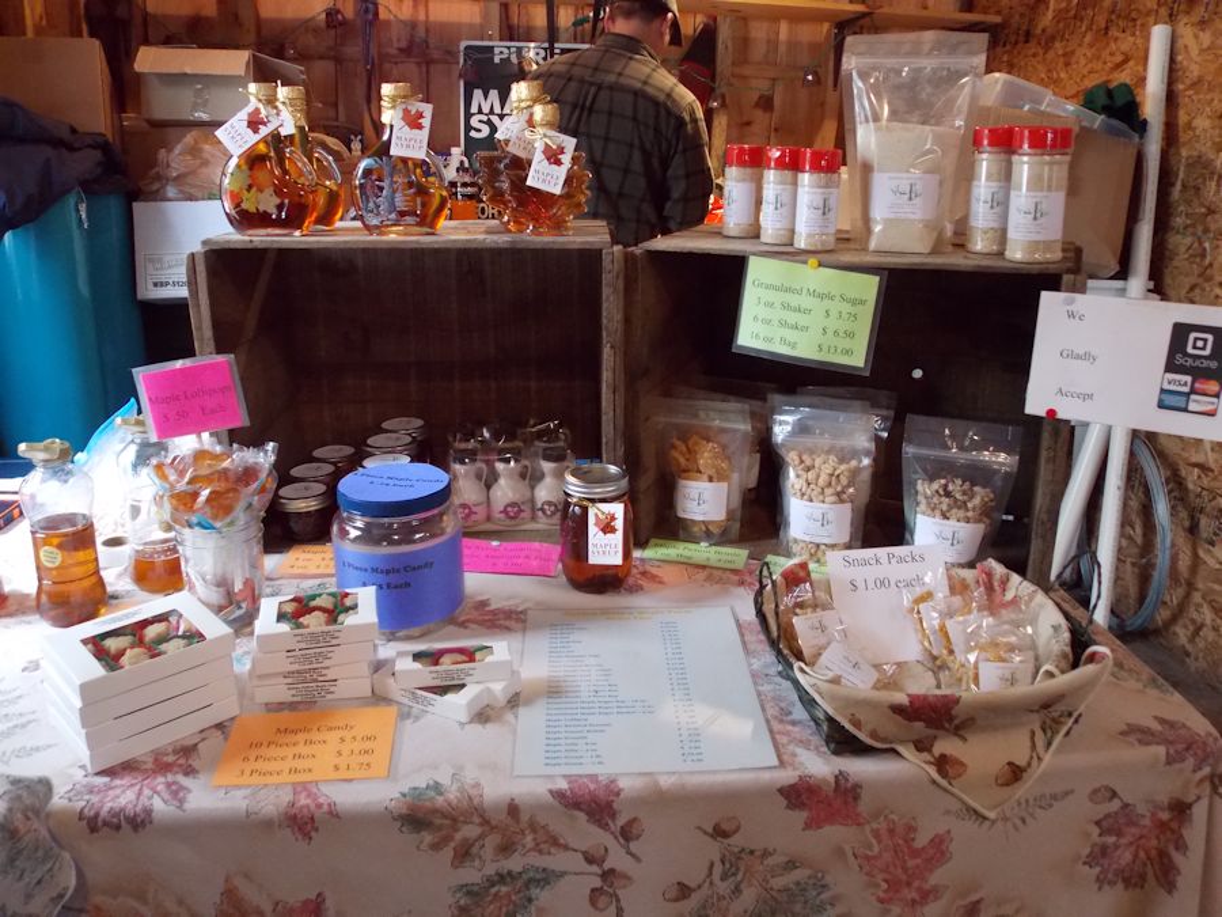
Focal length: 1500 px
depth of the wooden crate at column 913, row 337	1.7 meters
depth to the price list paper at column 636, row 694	1.3 meters
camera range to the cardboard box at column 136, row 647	1.2 meters
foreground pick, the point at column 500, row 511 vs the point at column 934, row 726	The point at column 934, row 726
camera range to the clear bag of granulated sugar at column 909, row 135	1.4 meters
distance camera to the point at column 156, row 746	1.2 meters
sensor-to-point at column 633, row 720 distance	1.3 meters
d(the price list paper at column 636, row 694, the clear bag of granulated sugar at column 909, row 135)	0.6 meters
